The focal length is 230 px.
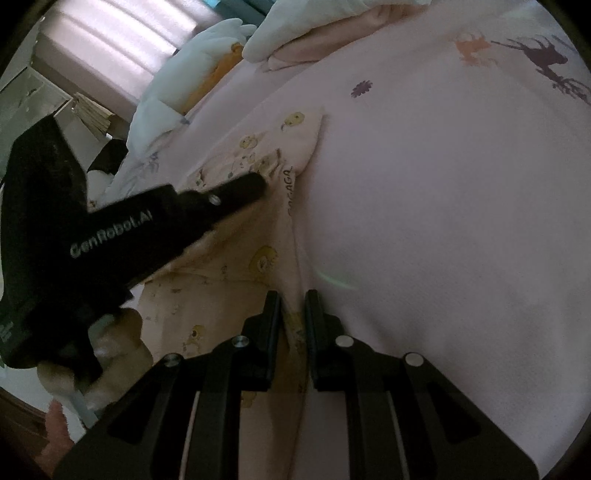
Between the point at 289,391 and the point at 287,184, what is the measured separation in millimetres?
123

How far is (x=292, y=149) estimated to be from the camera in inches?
6.57

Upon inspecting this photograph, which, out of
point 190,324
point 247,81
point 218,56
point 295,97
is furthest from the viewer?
point 218,56

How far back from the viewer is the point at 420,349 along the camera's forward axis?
0.066 metres

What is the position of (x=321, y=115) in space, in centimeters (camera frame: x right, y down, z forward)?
(2.2, -10.8, 17.3)

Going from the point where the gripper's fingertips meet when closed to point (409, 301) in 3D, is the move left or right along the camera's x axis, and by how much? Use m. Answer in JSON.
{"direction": "right", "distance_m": 0.042}

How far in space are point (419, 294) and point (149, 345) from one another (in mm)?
246

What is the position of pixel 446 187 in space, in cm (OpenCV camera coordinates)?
(6.7, -2.4, 8.3)

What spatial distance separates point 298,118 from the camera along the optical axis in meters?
0.183

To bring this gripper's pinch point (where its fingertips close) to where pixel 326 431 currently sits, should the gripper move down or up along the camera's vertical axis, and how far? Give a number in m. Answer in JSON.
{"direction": "down", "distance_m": 0.044}

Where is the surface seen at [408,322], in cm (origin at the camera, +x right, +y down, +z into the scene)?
(4.2, 3.0, 7.3)

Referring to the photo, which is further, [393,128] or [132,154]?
[132,154]

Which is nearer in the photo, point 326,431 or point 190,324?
point 326,431

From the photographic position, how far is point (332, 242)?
0.373 ft

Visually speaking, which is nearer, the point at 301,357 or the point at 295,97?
the point at 301,357

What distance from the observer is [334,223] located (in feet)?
0.385

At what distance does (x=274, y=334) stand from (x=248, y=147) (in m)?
0.205

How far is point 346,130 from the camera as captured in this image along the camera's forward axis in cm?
14.4

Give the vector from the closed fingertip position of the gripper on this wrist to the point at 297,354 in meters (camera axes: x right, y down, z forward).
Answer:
(0.000, 0.016, -0.033)

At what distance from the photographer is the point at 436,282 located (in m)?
0.072

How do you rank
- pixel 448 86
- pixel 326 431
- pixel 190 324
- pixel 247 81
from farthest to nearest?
pixel 247 81
pixel 190 324
pixel 448 86
pixel 326 431

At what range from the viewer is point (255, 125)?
245mm

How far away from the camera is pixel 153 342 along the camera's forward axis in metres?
0.184

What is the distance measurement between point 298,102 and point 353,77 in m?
0.064

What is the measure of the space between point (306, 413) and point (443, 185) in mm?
119

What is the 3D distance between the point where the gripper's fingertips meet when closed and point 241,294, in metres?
0.036

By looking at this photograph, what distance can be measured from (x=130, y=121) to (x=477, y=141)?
179.6 cm
